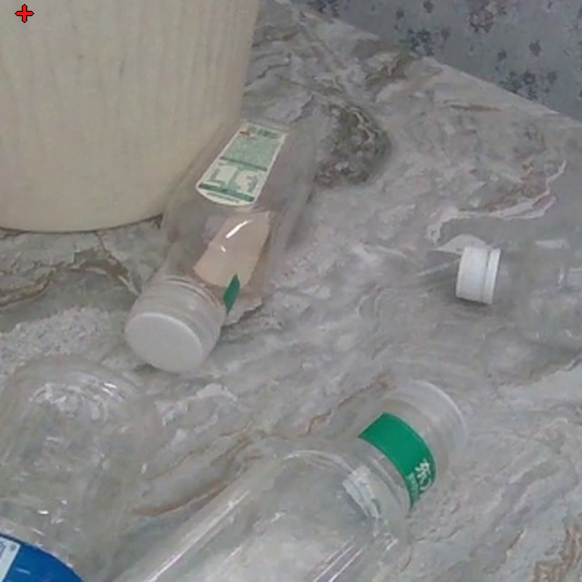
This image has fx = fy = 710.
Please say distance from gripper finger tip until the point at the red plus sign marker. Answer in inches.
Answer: 11.3 inches
